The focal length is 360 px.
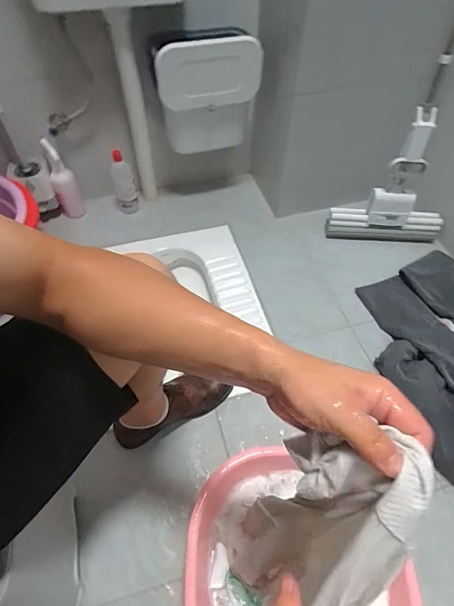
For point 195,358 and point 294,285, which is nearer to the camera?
point 195,358

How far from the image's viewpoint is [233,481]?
2.122 feet

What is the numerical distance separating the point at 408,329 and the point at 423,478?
2.564 feet

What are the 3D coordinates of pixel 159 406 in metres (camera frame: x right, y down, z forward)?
(-0.123, 0.187, 0.657)

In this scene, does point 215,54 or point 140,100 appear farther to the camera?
point 140,100

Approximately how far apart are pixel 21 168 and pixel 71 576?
3.269 ft

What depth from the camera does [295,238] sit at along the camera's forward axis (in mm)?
1162

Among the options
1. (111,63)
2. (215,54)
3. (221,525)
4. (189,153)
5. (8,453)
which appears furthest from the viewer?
(189,153)

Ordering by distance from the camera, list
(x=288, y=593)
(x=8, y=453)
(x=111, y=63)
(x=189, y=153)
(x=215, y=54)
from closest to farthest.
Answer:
(x=288, y=593) < (x=8, y=453) < (x=215, y=54) < (x=111, y=63) < (x=189, y=153)

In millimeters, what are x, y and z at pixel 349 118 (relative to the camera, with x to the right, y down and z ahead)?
(385, -581, 1144)

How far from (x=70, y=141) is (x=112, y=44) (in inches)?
11.25

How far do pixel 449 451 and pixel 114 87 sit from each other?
3.810 ft

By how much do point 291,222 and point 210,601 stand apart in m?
0.98

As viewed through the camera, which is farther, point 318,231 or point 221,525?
point 318,231

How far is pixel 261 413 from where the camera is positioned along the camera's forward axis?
0.82m

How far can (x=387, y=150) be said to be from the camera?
4.105 feet

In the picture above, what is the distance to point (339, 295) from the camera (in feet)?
3.33

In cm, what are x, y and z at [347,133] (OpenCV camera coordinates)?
(40.9, -57.4, 122.8)

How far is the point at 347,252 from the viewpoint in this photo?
113.8cm

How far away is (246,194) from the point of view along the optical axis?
129.6cm

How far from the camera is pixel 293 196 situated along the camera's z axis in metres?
1.67

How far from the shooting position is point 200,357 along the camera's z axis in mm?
313

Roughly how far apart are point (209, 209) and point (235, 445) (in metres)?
0.79
